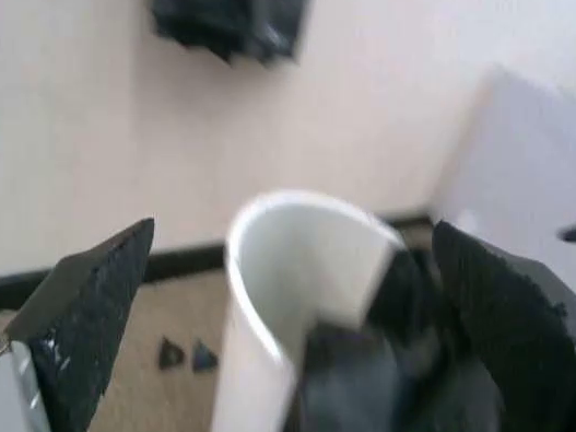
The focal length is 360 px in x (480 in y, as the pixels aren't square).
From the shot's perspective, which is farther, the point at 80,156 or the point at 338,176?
the point at 338,176

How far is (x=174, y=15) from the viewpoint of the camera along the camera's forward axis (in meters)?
0.404

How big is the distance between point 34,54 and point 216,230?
37.8cm

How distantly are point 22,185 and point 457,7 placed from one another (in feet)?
2.995

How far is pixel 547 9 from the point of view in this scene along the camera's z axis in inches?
43.10

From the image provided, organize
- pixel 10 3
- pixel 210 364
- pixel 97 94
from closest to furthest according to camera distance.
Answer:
pixel 10 3 < pixel 97 94 < pixel 210 364

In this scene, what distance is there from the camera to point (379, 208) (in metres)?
1.040

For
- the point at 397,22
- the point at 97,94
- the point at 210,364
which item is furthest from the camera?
the point at 397,22

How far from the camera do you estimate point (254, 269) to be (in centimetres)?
41.3

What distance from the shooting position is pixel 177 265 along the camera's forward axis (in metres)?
0.672

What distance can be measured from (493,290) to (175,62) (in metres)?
0.506

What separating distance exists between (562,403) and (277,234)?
36.7 centimetres

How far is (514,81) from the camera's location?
1028 millimetres

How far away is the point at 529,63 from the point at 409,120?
560 mm

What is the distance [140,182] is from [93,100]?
4.87 inches

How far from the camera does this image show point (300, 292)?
48.7cm

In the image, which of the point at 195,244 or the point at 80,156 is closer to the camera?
the point at 80,156

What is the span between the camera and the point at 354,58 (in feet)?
2.378

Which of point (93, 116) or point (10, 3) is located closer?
point (10, 3)

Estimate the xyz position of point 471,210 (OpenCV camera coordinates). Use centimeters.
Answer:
(57.9, -1.2, 114.8)

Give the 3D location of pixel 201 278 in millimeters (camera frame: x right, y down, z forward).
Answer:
(-175, 96, 707)

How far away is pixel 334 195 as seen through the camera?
88.1 cm

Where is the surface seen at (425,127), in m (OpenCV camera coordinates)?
(0.378, -0.181, 0.999)
